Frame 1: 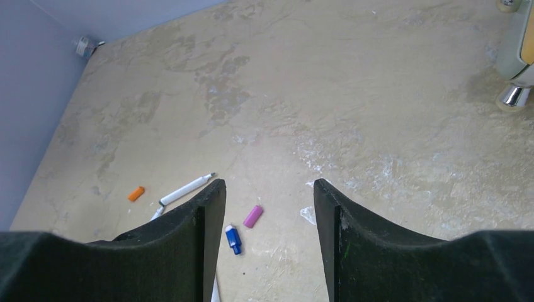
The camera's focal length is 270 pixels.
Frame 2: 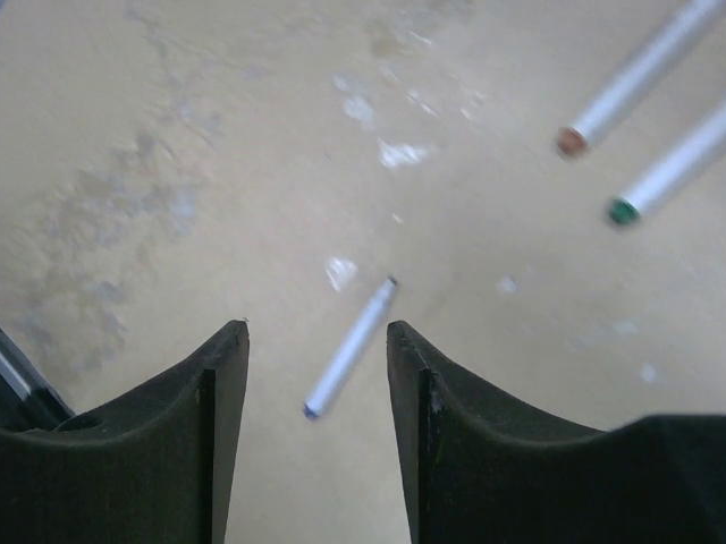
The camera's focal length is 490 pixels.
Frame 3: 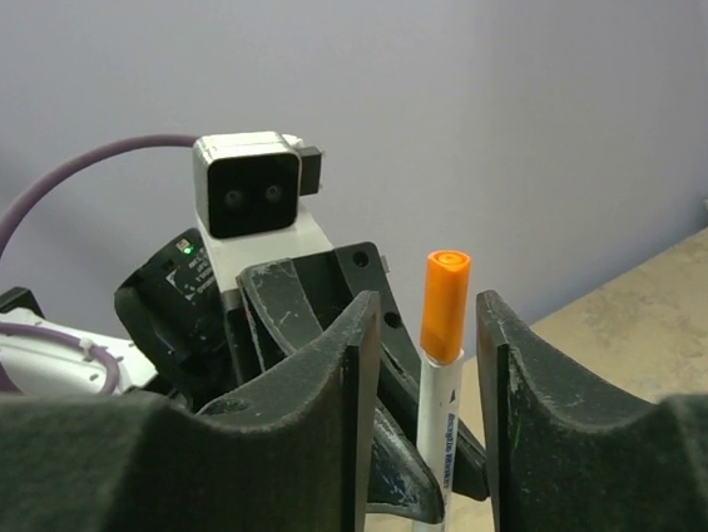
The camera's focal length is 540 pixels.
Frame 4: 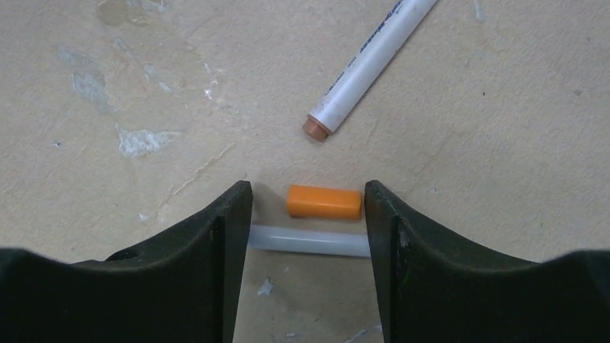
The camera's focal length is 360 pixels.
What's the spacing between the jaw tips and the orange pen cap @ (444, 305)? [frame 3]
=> 0.5 centimetres
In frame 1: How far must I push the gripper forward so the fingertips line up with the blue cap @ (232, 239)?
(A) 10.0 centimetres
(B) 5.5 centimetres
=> B
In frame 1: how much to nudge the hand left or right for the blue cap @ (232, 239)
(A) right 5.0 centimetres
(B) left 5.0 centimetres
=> B
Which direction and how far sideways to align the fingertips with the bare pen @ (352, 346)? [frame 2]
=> right 1.7 centimetres
